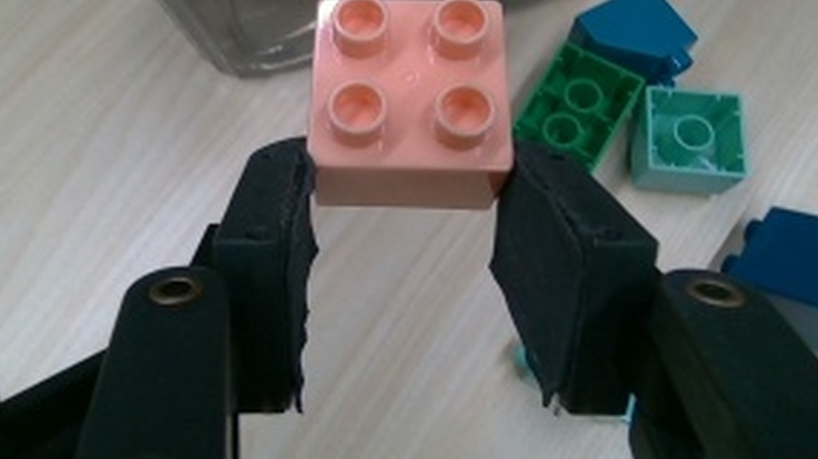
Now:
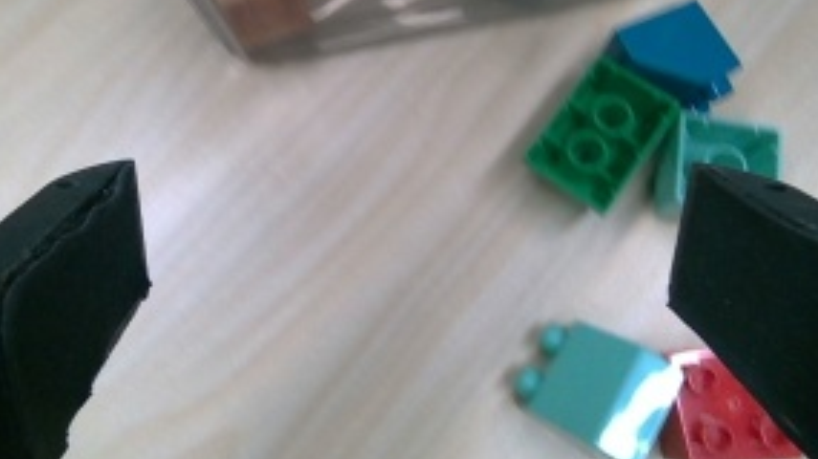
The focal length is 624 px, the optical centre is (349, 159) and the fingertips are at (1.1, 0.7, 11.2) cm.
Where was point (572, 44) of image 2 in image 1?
[542, 34]
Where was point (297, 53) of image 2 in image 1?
[283, 66]
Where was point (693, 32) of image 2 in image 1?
[650, 14]
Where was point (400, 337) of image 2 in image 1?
[402, 322]
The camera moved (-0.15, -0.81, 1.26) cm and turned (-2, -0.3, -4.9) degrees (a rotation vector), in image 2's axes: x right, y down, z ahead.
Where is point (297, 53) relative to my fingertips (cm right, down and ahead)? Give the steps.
Same point in image 1: (283, 66)
Lens distortion: small
Without the rotation = (283, 66) rotated by (2, 0.3, 4.9) degrees = (295, 38)
Parallax in y = 38 - 53 = -15 px
Pixels from centre = 38 - 159 = -121 px
Depth = (focal length × move down - pixels from centre × move ahead) / parallax = (624 × (-0.81) - (-121) × 1.26) / (-15) = (-505.44 - (-152.46)) / (-15) = -352.98 / (-15) = 23.5 cm
Right of the camera = (x - centre x) × depth / focal length = (297 - 349) × 23.5 / 624 = -2.0 cm
Down from the camera = (y - centre y) × depth / focal length = (53 - 159) × 23.5 / 624 = -4.0 cm
From the fingertips = (right, down, depth) - fingertips = (-2.0, -4.0, 23.5) - (1.1, 0.7, 11.2) = (-3.1, -4.7, 12.3) cm
If I closed now, would that point be between the fingertips? no
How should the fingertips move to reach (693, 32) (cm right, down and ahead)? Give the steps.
Same point in image 1: (650, 14)
Lens distortion: small
Without the rotation = (650, 14) rotated by (2, 0.3, 4.9) degrees = (669, 17)
Parallax in x = 669 - 693 = -24 px
Pixels from centre = 669 - 349 = 320 px
Depth = (focal length × move right - pixels from centre × move ahead) / parallax = (624 × (-0.15) - 320 × 1.26) / (-24) = (-93.6 - 403.2) / (-24) = -496.8 / (-24) = 20.7 cm
Right of the camera = (x - centre x) × depth / focal length = (693 - 349) × 20.7 / 624 = 11.4 cm
Down from the camera = (y - centre y) × depth / focal length = (32 - 159) × 20.7 / 624 = -4.2 cm
From the fingertips = (right, down, depth) - fingertips = (11.4, -4.2, 20.7) - (1.1, 0.7, 11.2) = (10.3, -4.9, 9.5) cm
If I closed now, would that point be between the fingertips? no
